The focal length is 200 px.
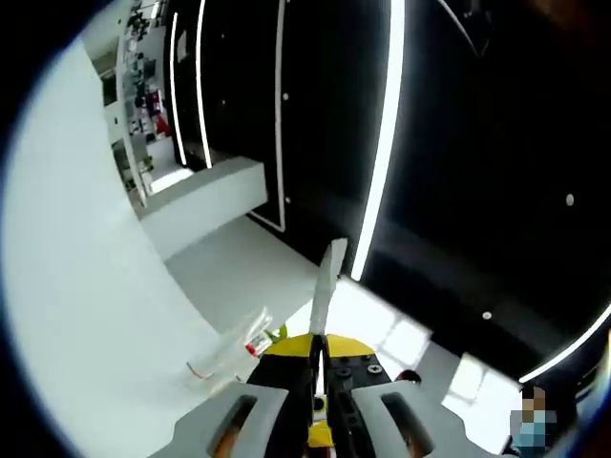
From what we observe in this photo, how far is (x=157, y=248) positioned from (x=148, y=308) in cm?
259.3

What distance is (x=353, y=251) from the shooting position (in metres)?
2.739

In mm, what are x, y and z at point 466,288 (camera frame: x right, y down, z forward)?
(1821, 569, 1895)

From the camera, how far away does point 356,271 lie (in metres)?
2.670

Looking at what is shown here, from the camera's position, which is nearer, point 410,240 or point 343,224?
point 410,240

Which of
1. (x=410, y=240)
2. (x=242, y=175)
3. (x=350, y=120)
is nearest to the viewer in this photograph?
(x=350, y=120)

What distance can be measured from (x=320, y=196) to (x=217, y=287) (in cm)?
206.6

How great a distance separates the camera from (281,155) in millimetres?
2709

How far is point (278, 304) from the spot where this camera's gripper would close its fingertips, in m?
2.759

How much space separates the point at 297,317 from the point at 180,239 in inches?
77.25

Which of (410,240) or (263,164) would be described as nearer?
(410,240)

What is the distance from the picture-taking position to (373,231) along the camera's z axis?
2.225 m

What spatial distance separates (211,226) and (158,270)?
2329 mm

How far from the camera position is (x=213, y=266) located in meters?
3.089

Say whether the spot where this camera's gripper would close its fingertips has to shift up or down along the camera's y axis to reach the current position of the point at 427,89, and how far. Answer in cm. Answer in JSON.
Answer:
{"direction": "up", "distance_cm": 142.2}

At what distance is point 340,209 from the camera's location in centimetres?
268.1

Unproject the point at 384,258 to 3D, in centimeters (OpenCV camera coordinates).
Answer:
(90.6, 21.9, 254.6)

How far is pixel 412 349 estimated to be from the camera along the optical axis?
223.0 centimetres

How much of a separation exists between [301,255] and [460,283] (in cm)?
250.3

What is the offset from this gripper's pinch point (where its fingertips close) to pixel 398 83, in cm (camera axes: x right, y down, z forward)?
(67.0, -131.3, 102.4)

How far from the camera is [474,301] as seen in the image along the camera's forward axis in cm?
185.7

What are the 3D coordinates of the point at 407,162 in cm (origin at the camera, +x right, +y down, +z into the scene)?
(91.6, -78.4, 176.3)

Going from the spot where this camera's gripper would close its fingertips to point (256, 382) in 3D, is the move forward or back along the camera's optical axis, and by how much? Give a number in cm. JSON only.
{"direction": "back", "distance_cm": 6.2}

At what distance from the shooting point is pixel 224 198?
2.737 m

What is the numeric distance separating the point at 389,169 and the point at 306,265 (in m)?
1.996

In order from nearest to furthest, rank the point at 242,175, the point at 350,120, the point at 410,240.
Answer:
the point at 350,120, the point at 410,240, the point at 242,175

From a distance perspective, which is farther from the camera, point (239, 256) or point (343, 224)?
point (239, 256)
